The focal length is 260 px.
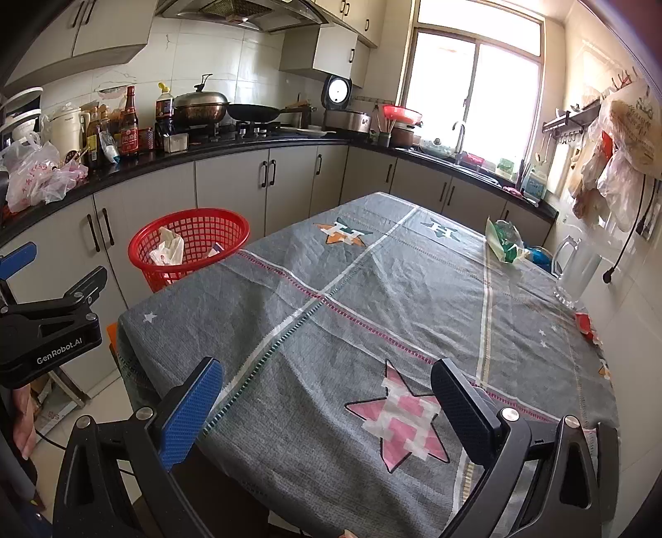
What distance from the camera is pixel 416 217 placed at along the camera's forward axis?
0.585 metres

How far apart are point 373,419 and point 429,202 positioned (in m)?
1.535

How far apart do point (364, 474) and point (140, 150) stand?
1197mm

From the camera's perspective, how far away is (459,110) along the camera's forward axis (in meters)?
1.457

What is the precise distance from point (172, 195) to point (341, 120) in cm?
126.9

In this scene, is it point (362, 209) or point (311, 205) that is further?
point (311, 205)

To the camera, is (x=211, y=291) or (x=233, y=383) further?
(x=211, y=291)

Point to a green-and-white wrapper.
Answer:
(504, 240)

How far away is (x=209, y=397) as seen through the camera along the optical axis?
8.9cm

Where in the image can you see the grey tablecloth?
(372, 314)

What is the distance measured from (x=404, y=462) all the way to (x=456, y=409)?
0.116m

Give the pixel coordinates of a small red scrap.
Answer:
(585, 325)

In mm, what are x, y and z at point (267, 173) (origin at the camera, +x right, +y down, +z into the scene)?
(-276, -528, 1090)

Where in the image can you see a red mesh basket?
[190,230]

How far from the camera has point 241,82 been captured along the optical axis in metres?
1.136

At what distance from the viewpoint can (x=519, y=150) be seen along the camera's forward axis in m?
1.325

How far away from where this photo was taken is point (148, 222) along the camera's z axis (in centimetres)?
69.1

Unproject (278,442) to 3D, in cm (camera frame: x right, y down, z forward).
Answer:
(-3.4, 11.2, 15.5)

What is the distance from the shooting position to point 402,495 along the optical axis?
128 millimetres

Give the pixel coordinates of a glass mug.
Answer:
[575,272]

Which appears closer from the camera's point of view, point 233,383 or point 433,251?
point 233,383

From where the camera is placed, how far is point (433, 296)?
333 mm
